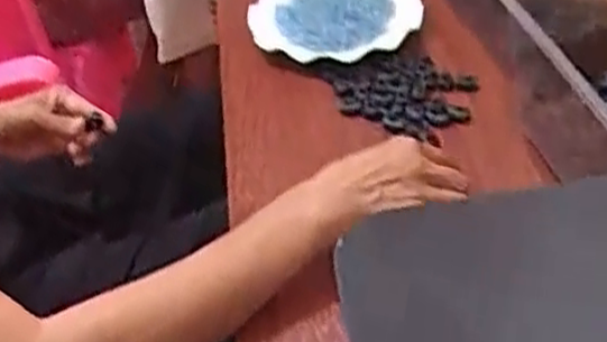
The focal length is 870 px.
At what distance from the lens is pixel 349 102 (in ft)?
2.759

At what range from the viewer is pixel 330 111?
850 millimetres

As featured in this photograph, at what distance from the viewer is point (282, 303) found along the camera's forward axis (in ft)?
2.031

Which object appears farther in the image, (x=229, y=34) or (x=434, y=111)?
(x=229, y=34)

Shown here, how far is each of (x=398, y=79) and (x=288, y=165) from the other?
14.1cm

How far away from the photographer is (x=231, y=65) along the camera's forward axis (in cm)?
96.2

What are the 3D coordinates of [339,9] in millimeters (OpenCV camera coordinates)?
(40, -182, 971)

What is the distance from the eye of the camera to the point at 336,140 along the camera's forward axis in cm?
83.0

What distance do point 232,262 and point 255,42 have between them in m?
0.382

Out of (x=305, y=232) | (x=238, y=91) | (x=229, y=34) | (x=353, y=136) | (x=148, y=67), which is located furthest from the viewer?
(x=148, y=67)

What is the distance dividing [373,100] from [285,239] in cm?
26.9

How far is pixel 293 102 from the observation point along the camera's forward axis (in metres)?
0.876

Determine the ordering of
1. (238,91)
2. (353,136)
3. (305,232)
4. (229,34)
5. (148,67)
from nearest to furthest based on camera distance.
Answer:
(305,232), (353,136), (238,91), (229,34), (148,67)

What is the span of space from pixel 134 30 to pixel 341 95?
0.564 metres

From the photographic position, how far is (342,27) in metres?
0.951

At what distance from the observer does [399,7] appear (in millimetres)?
980

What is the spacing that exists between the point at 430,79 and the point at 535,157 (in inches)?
5.82

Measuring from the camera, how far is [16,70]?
107.1cm

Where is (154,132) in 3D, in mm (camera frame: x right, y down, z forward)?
(-218, -56, 1281)

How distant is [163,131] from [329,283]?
2.367ft

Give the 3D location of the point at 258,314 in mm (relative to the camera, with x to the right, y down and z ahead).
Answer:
(-32, 104, 630)

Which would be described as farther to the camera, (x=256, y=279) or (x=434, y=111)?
(x=434, y=111)

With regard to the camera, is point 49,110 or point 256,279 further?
point 49,110
